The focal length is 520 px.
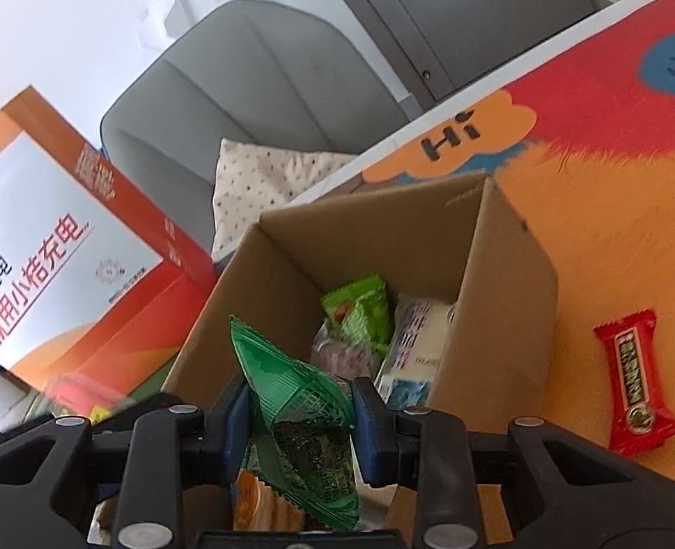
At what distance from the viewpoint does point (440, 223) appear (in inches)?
9.69

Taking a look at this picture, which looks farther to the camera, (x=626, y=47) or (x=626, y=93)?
(x=626, y=47)

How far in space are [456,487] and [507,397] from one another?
13.1 cm

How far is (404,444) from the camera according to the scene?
9.6cm

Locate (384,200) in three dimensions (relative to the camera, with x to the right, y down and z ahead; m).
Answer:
(0.023, -0.036, 0.250)

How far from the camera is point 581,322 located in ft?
0.830

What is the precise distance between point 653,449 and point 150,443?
0.209 m

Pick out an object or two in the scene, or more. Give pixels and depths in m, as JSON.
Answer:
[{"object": "red candy bar", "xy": [634, 381], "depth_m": 0.200}, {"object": "grey chair", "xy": [258, 81], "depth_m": 0.858}, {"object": "green snack packet", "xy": [296, 416], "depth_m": 0.126}]

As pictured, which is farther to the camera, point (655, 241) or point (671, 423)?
point (655, 241)

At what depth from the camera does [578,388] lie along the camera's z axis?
232mm

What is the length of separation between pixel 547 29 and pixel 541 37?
0.040 meters

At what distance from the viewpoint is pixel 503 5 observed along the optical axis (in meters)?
1.666

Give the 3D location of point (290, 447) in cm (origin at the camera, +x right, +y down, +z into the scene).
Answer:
(-1.1, 4.4, 12.5)

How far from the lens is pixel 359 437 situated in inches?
4.34

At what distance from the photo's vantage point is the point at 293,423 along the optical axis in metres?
0.126

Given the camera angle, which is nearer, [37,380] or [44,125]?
[44,125]

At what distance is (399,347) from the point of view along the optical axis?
256mm

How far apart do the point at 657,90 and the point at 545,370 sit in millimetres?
241
